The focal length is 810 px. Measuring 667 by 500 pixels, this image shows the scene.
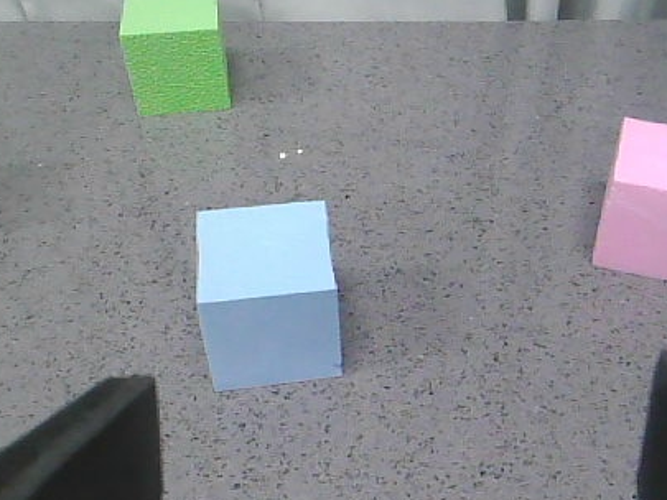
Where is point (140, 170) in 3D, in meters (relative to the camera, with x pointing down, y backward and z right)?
(-0.050, -0.512, -0.119)

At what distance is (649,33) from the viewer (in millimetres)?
618

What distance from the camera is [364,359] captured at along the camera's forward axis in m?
0.392

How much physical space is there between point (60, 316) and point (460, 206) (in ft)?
0.743

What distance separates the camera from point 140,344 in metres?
0.407

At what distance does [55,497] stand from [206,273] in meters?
0.273

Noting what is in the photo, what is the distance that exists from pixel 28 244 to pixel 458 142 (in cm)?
26.4

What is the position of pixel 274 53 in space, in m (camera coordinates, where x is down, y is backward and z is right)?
(-0.149, -0.613, -0.044)

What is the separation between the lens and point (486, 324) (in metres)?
0.404

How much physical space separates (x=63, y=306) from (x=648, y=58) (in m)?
0.443

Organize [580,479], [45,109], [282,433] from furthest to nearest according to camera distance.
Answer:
[45,109] → [282,433] → [580,479]

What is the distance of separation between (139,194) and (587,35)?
365mm

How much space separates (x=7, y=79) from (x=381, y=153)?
0.280m

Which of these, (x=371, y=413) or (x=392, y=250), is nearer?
(x=371, y=413)

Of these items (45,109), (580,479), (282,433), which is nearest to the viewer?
(580,479)

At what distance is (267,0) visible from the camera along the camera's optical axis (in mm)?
652

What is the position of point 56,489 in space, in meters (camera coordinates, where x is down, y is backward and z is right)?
(0.023, -0.082, -0.027)

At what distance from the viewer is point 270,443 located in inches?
14.18

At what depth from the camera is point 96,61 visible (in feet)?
2.010

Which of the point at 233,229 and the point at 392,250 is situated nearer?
the point at 233,229

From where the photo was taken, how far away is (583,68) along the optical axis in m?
0.582

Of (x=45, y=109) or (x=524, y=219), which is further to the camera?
(x=45, y=109)

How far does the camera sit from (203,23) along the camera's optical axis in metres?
0.522
